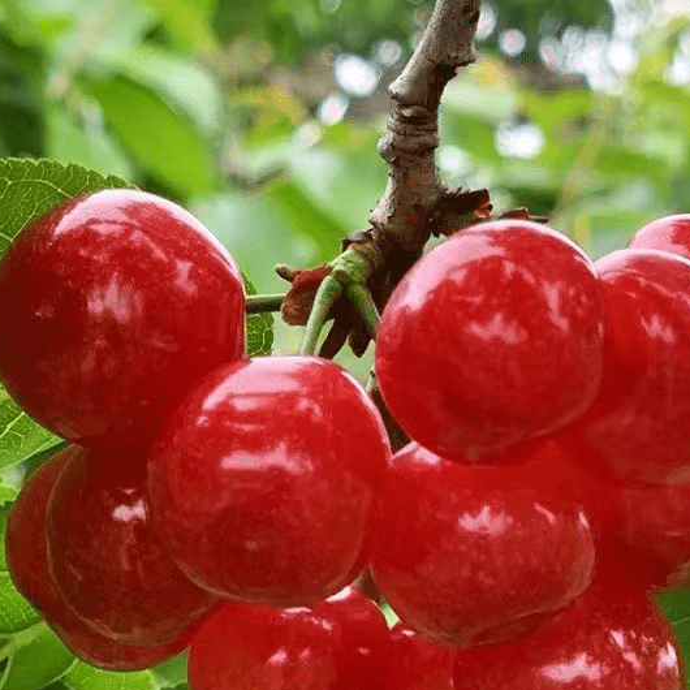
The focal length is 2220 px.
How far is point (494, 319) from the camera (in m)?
0.177
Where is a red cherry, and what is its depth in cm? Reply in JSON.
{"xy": [111, 314], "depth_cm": 18.7}
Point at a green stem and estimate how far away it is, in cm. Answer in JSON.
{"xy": [320, 314], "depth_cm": 19.7}
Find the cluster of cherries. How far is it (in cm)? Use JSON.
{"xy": [438, 527], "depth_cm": 18.3}
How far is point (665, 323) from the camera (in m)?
0.184
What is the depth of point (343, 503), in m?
0.181
